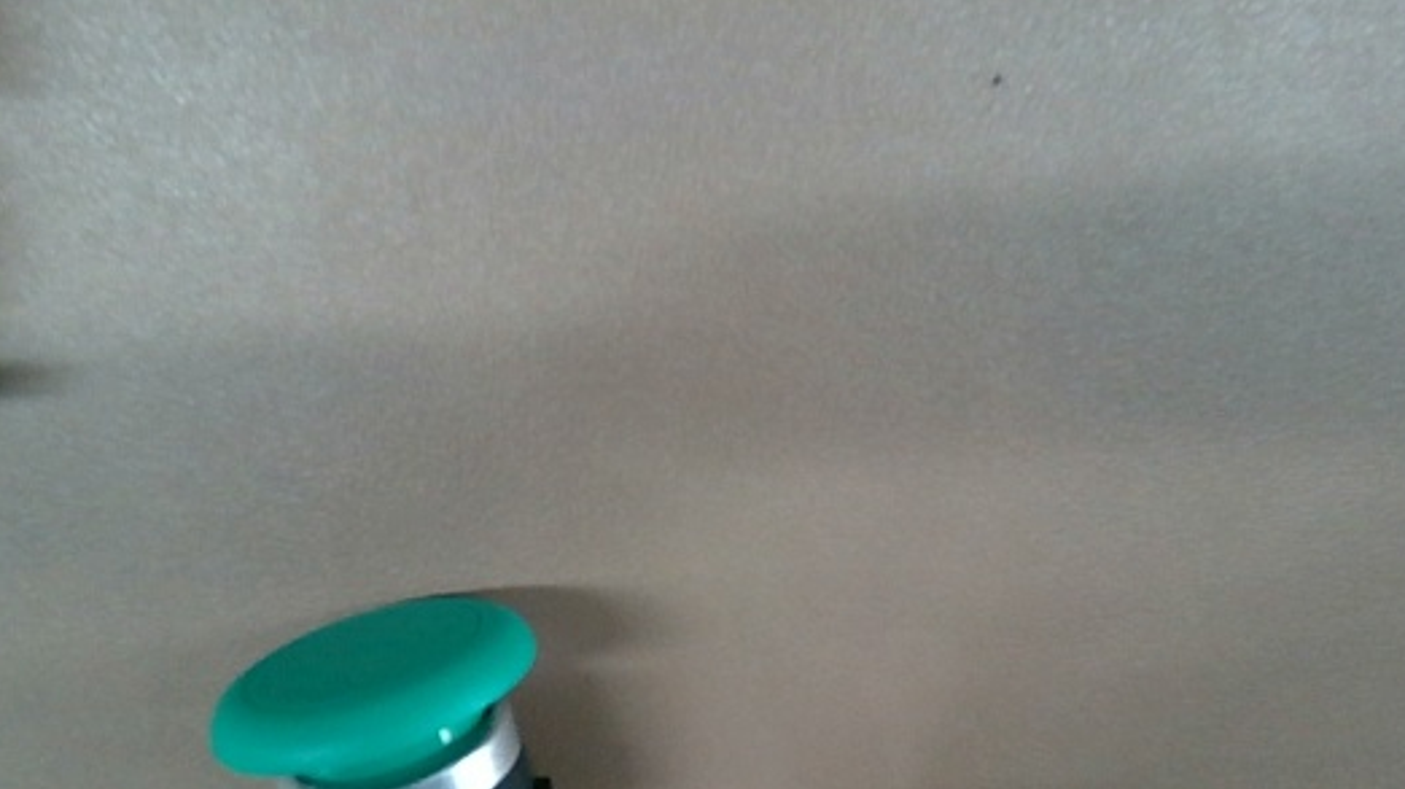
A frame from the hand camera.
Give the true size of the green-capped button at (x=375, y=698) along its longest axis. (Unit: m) approx. 0.039m
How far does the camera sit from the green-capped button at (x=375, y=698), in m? approx. 0.121m
